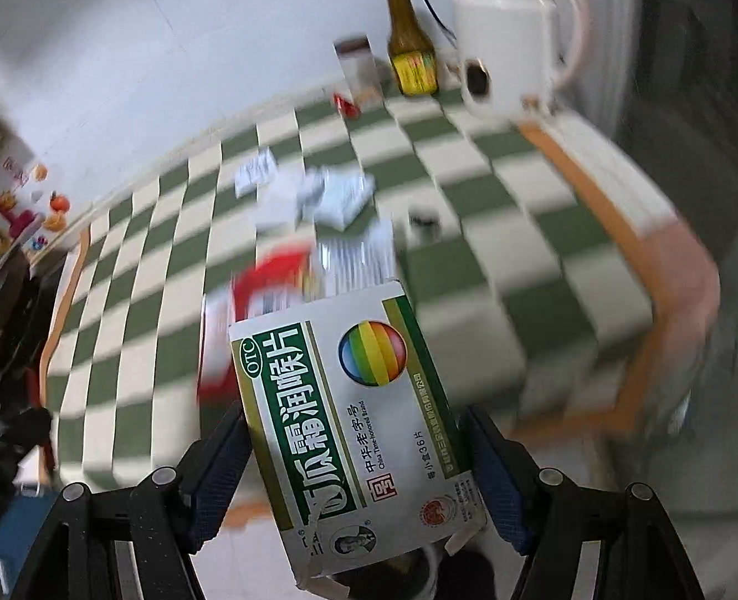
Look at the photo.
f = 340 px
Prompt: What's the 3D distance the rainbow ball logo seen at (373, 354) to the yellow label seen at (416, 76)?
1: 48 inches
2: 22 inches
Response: 2

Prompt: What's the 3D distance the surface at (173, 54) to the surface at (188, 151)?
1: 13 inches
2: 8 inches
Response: 2

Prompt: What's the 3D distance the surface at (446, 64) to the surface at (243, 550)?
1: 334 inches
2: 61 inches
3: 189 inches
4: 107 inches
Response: 2

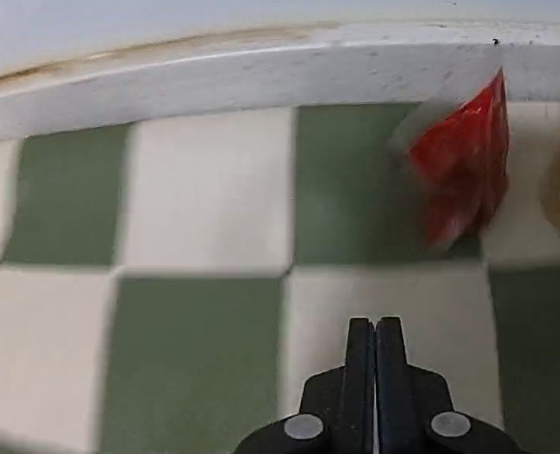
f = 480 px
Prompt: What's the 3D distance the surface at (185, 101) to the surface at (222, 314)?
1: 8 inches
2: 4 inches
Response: 2

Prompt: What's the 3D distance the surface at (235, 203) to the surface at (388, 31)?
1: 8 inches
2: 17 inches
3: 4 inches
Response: 3

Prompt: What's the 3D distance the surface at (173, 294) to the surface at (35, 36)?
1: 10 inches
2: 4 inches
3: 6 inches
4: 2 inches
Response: 3

